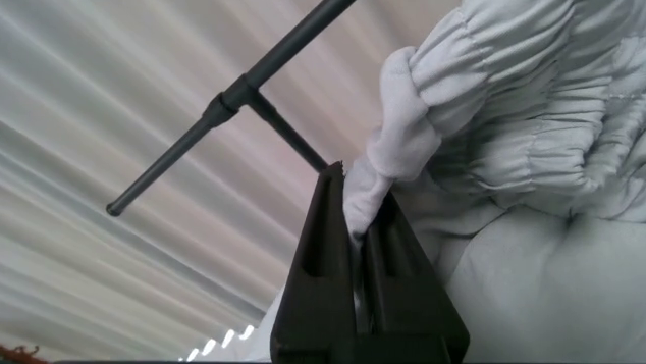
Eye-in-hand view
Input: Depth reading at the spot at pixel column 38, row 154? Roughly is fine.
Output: The camera is 1152 mm from the spot at pixel column 38, row 154.
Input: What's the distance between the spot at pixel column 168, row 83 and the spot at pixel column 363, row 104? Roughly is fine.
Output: ~633 mm
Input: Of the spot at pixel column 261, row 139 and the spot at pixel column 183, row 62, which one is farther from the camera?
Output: The spot at pixel column 261, row 139 is further.
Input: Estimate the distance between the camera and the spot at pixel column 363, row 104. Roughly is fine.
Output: Somewhere near 1108 mm.
